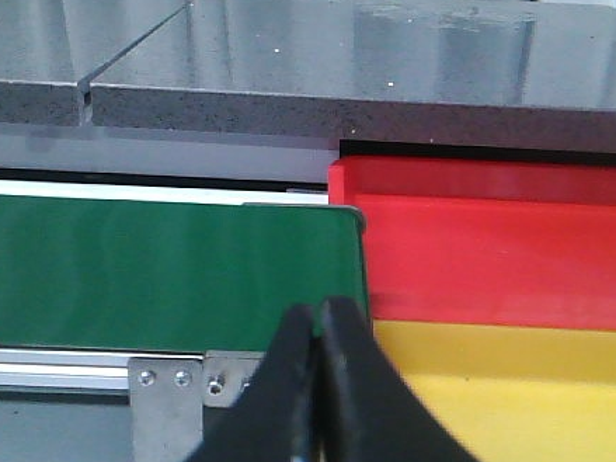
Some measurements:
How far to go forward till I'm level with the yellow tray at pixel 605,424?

200 mm.

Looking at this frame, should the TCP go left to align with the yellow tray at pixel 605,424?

No.

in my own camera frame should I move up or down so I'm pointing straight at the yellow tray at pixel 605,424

Down.

